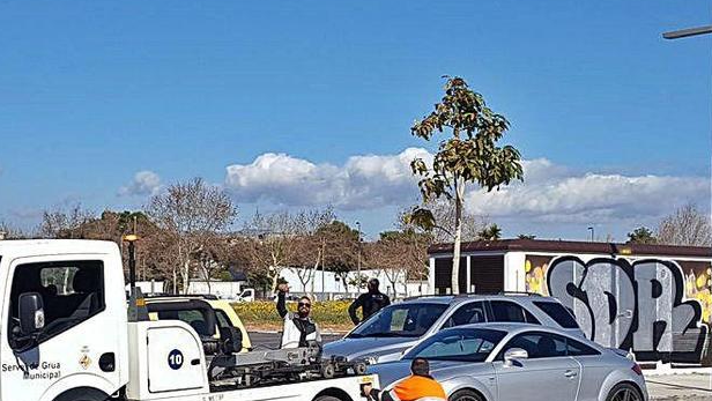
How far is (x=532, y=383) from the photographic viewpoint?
15.8 meters

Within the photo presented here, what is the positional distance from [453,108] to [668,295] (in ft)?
22.1

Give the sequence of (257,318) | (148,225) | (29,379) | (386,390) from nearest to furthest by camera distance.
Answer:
1. (29,379)
2. (386,390)
3. (257,318)
4. (148,225)

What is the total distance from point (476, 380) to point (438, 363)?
0.74 metres

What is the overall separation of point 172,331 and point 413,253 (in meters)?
59.0

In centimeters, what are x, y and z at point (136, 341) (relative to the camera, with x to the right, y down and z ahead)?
(-204, 131, 1236)

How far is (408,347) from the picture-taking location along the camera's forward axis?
18.3 meters

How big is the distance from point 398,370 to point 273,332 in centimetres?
3229

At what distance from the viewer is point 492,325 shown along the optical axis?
1663cm

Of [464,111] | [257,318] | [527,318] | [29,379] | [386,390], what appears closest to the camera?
[29,379]

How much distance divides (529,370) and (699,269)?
16.1m

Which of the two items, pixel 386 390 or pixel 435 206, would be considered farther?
pixel 435 206

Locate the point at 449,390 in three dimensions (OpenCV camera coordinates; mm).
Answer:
(1054, 2147, 15018)

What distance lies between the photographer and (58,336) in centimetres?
1186

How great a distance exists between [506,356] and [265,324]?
35.6 metres

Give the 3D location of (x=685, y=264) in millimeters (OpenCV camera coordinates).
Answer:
(7599, 1464, 30612)

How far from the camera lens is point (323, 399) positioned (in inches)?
545

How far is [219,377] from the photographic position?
13.0 meters

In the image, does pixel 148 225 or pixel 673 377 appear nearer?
pixel 673 377

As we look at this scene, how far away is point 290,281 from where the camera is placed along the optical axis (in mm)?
79776

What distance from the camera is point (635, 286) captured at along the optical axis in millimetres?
29303

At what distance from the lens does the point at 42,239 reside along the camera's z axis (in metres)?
12.5

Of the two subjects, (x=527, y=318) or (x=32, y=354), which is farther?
(x=527, y=318)
